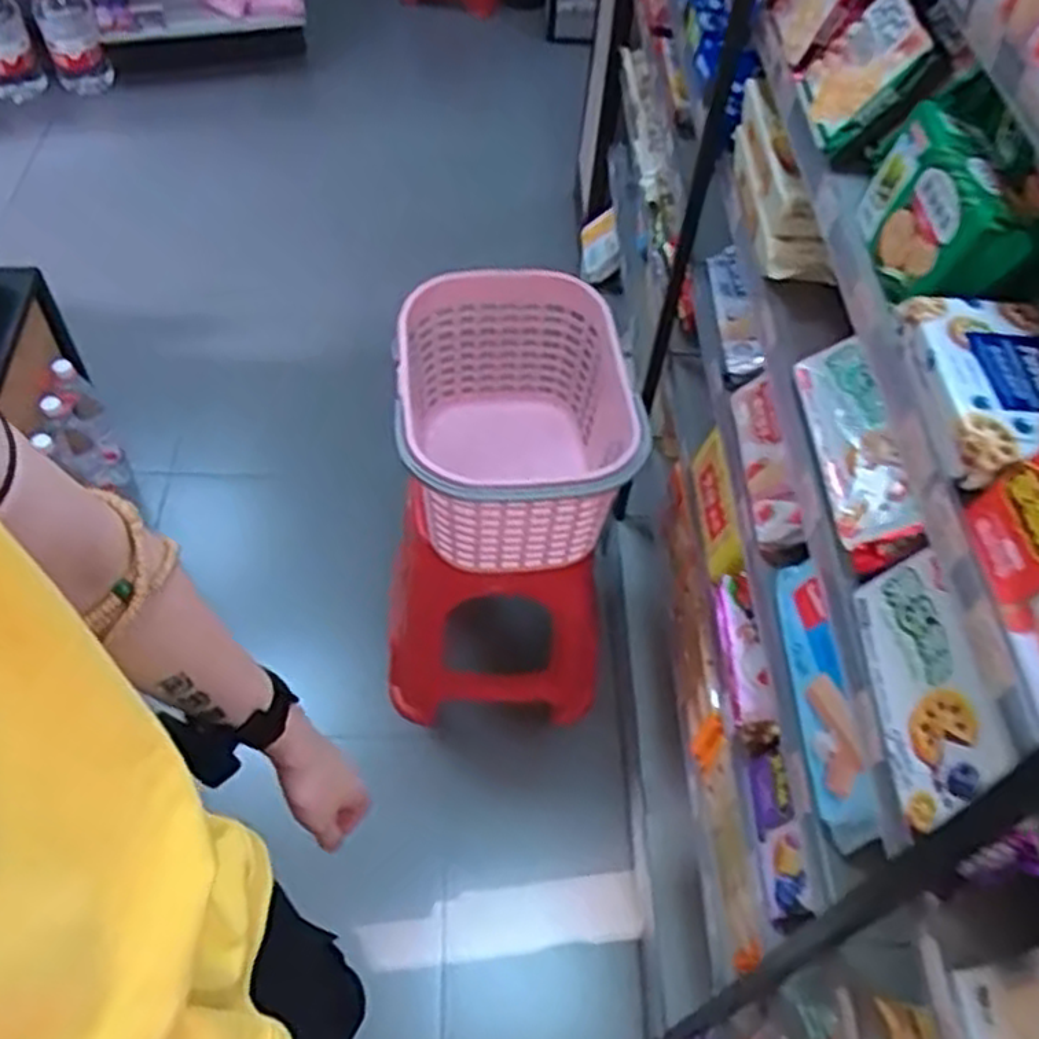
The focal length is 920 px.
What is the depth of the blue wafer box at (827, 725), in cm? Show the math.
Edge pixels: (786, 566), (857, 850)
Physical span ≈ 27.5 cm
Apparent span = √((857 - 786)² + (850 - 566)²) = 293 px
Depth = focal length × physical span / apparent span = 920 × 27.5 / 293 = 86.3 cm
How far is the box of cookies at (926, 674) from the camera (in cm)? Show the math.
Edge pixels: (874, 578), (967, 803)
Physical span ≈ 17.9 cm
Apparent span = √((967 - 874)² + (803 - 578)²) = 243 px
Depth = focal length × physical span / apparent span = 920 × 17.9 / 243 = 67.8 cm
